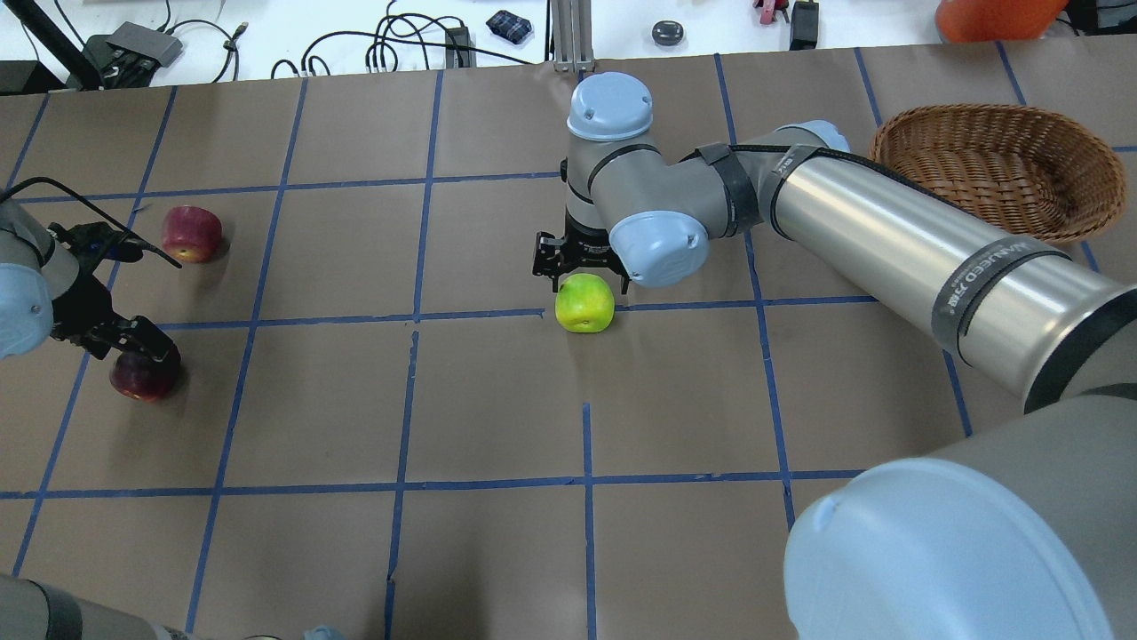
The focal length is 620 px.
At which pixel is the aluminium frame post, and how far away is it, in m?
(572, 28), 0.991 m
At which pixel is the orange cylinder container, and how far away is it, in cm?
(957, 21), 110.8 cm
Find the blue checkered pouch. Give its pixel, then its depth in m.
(515, 28), 1.208 m
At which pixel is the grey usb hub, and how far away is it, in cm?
(130, 57), 122.3 cm
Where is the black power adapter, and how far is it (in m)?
(805, 15), 1.176 m
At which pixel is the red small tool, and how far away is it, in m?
(767, 9), 1.204 m
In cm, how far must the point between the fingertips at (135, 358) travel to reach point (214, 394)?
10.4
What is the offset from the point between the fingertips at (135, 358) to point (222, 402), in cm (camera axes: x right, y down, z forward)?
8.7, 6.3, 4.8
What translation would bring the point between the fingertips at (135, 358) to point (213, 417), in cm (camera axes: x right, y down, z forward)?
8.2, 8.2, 3.4
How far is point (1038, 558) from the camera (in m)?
0.188
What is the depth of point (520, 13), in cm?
123.3
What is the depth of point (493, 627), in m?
0.721
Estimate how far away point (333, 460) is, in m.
0.811
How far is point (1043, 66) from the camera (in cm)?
102.0
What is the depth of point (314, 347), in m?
0.884
